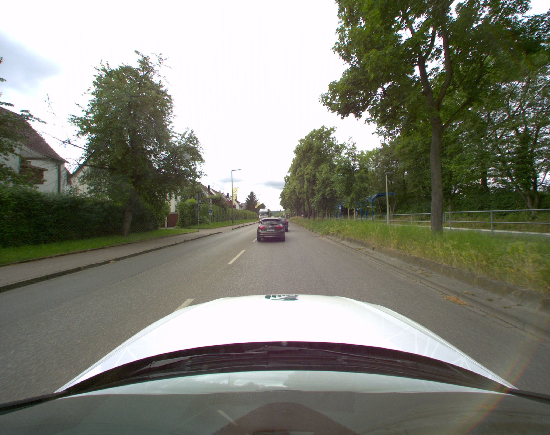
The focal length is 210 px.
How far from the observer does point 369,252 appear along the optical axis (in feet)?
25.9

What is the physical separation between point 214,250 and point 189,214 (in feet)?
68.6

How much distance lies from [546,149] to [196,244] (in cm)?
2775

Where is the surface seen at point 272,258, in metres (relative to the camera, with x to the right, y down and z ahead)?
(-0.23, 1.54, 7.62)

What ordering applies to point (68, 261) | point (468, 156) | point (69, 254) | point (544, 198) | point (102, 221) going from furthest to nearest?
point (468, 156) > point (544, 198) > point (102, 221) > point (69, 254) > point (68, 261)

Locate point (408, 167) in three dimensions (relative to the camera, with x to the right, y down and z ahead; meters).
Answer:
(17.09, -6.30, 27.06)

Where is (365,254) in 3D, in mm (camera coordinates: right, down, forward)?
(3338, 1428, 7884)

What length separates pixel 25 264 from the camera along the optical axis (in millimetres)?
7093

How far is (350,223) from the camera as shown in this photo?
1380 centimetres

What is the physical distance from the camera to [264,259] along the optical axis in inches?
296

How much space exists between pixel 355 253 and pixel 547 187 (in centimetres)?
1958

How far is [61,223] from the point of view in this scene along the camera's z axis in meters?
12.3

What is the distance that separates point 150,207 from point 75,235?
22.5 feet

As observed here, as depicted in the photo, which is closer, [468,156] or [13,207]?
[13,207]

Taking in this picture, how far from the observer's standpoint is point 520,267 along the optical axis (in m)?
3.16

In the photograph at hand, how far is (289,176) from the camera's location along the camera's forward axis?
5613 centimetres

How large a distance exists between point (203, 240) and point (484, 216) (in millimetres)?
26554

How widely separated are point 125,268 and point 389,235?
9.31 meters

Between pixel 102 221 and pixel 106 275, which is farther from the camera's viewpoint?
pixel 102 221

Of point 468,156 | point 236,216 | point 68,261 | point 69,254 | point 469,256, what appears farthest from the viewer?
point 236,216

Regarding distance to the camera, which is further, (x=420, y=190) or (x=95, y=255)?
(x=420, y=190)

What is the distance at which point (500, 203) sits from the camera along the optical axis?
62.5 ft

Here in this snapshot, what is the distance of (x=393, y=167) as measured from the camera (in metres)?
34.9
